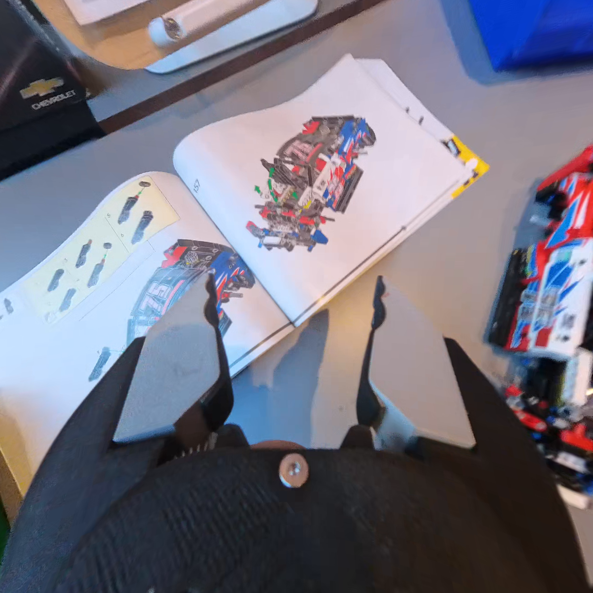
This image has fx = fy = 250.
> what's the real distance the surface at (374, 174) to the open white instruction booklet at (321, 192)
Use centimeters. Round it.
7 cm
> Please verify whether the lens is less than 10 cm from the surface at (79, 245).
No
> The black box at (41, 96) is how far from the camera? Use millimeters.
262 mm
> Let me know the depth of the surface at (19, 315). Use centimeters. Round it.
23 cm
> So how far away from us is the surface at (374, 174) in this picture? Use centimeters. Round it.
26 cm
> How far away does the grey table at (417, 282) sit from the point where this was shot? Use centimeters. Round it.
24 cm
